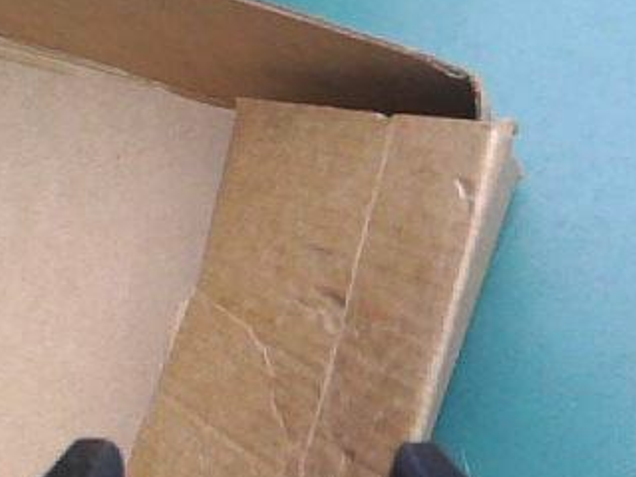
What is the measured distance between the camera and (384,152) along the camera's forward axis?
231 mm

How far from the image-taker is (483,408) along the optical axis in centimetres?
29.6

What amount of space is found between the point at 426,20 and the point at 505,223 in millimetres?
66

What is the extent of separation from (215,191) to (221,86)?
0.117ft

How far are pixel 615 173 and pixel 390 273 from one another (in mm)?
104

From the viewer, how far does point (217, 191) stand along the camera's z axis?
1.024 feet

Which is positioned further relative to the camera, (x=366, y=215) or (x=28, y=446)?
(x=28, y=446)

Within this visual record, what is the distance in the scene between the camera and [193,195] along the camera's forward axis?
313mm

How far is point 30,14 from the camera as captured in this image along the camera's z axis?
28.5 centimetres

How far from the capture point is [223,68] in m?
0.272

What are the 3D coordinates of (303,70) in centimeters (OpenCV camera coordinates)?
(-0.4, -4.2, 24.8)

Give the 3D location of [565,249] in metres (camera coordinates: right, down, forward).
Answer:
(0.072, 0.003, 0.294)

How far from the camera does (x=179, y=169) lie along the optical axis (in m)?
0.315

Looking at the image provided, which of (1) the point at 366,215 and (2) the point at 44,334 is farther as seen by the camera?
(2) the point at 44,334

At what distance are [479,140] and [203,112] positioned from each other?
0.129 metres

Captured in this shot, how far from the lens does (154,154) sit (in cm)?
31.7

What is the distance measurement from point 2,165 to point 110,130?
40 mm

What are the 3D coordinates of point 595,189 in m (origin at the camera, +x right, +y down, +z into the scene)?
(0.080, -0.014, 0.293)

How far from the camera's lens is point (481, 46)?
30.0cm

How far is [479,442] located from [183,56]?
0.142 metres
